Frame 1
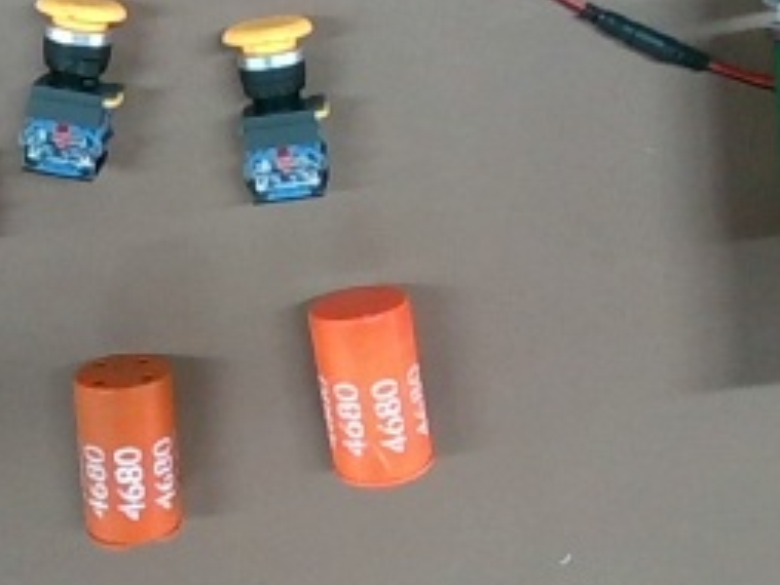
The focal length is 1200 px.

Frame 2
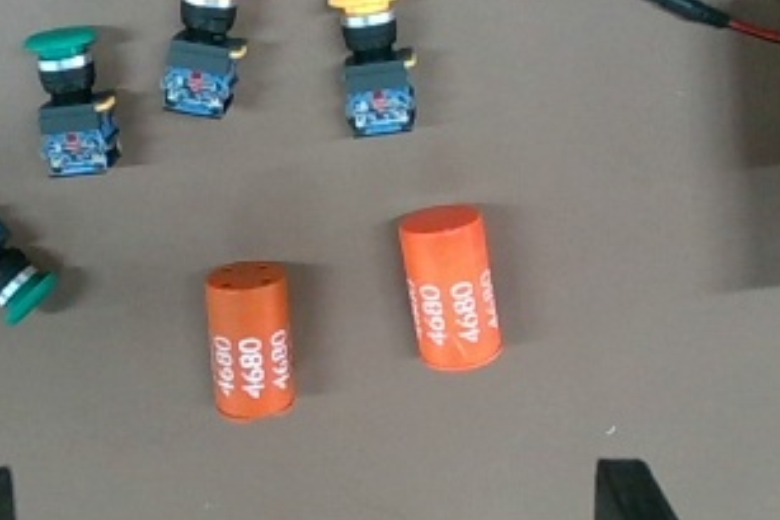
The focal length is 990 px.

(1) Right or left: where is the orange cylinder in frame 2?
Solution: left
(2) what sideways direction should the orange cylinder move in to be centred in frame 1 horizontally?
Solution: right
